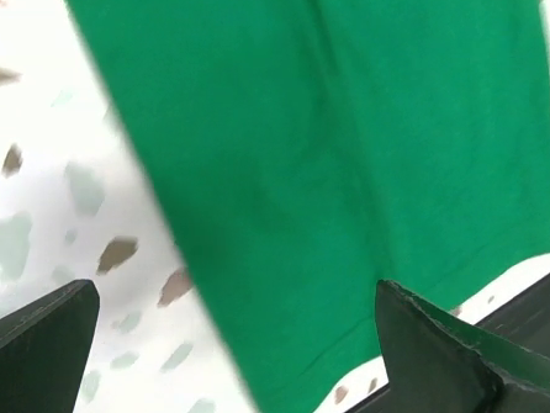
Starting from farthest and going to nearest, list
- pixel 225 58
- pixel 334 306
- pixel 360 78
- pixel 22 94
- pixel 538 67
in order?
pixel 538 67
pixel 334 306
pixel 360 78
pixel 225 58
pixel 22 94

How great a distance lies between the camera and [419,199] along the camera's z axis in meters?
0.248

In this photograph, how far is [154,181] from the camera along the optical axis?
194mm

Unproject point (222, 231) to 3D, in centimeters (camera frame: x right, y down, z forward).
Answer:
(-2.3, 1.1, 21.0)

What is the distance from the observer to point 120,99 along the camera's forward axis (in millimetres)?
182

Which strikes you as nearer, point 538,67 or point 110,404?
point 110,404

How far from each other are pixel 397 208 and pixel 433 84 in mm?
64

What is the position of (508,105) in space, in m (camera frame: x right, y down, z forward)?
(0.126, -0.054, 0.261)

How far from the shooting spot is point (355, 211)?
23.5 centimetres

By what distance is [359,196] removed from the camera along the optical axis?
234mm

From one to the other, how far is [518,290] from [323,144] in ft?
0.558

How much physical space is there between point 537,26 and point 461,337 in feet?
0.749

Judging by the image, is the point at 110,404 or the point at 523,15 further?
the point at 523,15

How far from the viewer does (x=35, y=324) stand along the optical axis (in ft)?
0.339

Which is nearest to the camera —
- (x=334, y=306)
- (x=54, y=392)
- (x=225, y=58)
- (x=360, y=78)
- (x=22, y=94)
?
(x=54, y=392)

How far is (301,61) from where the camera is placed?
208 mm

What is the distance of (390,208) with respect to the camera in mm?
243

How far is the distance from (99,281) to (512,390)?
6.50 inches

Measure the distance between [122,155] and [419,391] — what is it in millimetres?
138

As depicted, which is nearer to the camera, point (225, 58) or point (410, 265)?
point (225, 58)

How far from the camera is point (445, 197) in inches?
10.04

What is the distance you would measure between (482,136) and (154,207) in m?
0.175

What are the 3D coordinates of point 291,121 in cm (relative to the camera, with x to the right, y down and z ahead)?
(0.7, -3.7, 21.2)
